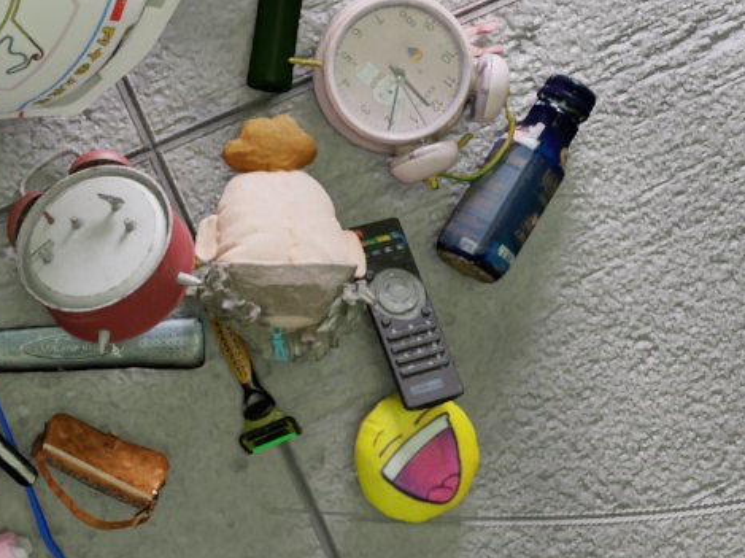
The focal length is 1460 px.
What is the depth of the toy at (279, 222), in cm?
101.0
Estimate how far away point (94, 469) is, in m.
0.90
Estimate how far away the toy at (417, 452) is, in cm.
103.6
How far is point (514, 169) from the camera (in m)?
1.02
